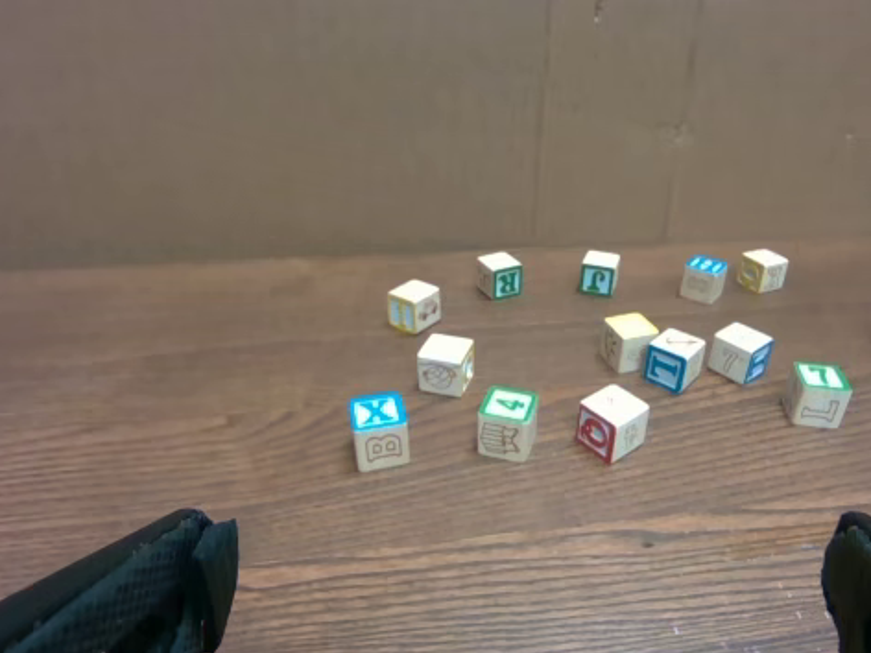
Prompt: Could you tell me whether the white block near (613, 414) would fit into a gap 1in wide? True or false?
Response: false

